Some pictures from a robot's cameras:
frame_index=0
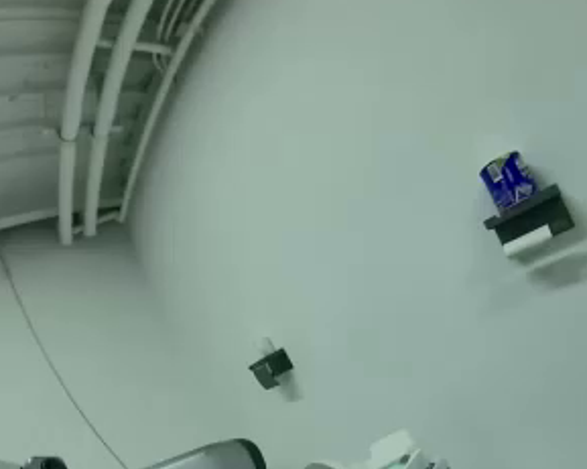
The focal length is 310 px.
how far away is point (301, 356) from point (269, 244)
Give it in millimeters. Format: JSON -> {"result_mm": 467}
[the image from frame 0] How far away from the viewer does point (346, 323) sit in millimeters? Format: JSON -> {"result_mm": 995}
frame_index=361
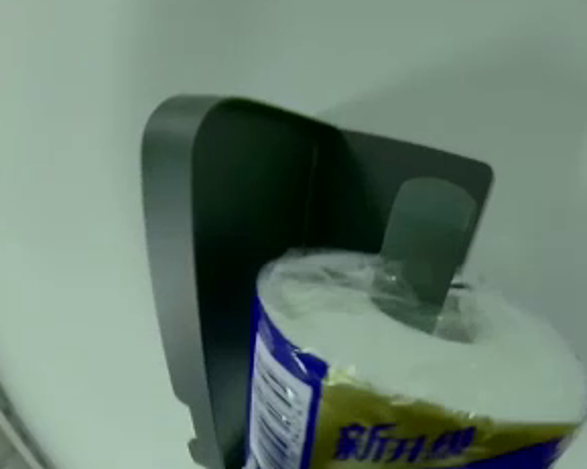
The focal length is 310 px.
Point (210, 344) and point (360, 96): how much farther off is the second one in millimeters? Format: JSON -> {"result_mm": 51}
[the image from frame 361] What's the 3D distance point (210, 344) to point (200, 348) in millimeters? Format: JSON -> {"result_mm": 4}
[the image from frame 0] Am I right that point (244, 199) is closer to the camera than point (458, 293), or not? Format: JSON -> {"result": false}
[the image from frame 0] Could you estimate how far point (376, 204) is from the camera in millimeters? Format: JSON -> {"result_mm": 876}
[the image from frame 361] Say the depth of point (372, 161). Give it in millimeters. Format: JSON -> {"result_mm": 147}
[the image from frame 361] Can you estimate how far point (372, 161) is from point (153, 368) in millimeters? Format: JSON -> {"result_mm": 293}
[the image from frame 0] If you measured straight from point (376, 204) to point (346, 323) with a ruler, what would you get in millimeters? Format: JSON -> {"result_mm": 411}
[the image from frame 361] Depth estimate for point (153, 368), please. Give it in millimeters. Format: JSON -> {"result_mm": 300}
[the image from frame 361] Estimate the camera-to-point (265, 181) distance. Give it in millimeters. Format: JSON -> {"result_mm": 109}
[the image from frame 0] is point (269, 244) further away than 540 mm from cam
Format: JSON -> {"result": true}
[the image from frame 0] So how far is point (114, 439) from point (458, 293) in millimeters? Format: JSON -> {"result_mm": 2140}
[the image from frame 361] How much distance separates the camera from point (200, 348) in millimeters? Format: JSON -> {"result_mm": 93}
